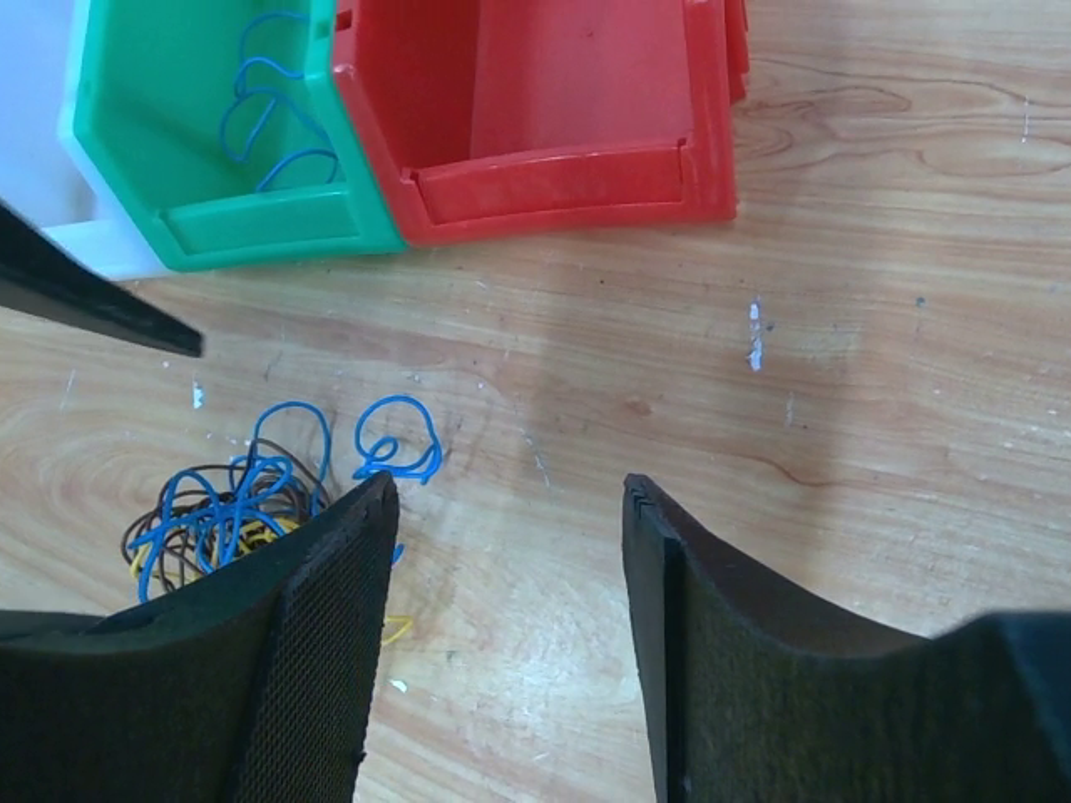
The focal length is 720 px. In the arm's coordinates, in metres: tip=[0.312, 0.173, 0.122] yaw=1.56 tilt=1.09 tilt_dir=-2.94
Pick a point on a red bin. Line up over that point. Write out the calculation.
Red bin: pixel (539, 107)
Going straight down, the gripper lands at: (645, 507)
Gap right in the picture ≈ -0.036 m
Gap up in the picture ≈ 0.158 m
Picture right, in the arm's axes = (cos(yaw), sin(yaw)) = (cos(1.56), sin(1.56)) = (0.011, 1.000)
Picture up, in the arm's axes = (-sin(yaw), cos(yaw)) = (-1.000, 0.011)
Move = gap right × picture right + gap up × picture up = -0.036 × (0.011, 1.000) + 0.158 × (-1.000, 0.011) = (-0.158, -0.034) m
Goal = tip + move = (0.312, 0.173) + (-0.158, -0.034) = (0.154, 0.139) m
Length of the move = √((-0.158)² + (-0.034)²) = 0.162 m
Already lined up (within 0.02 m)? 0.162 ≥ 0.02, so no
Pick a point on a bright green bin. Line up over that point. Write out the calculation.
Bright green bin: pixel (154, 96)
Going straight down, the gripper lands at: (645, 507)
Gap right in the picture ≈ -0.185 m
Gap up in the picture ≈ 0.168 m
Picture right, in the arm's axes = (cos(yaw), sin(yaw)) = (cos(1.56), sin(1.56)) = (0.011, 1.000)
Picture up, in the arm's axes = (-sin(yaw), cos(yaw)) = (-1.000, 0.011)
Move = gap right × picture right + gap up × picture up = -0.185 × (0.011, 1.000) + 0.168 × (-1.000, 0.011) = (-0.170, -0.183) m
Goal = tip + move = (0.312, 0.173) + (-0.170, -0.183) = (0.142, -0.010) m
Length of the move = √((-0.170)² + (-0.183)²) = 0.250 m
Already lined up (within 0.02 m)? 0.250 ≥ 0.02, so no
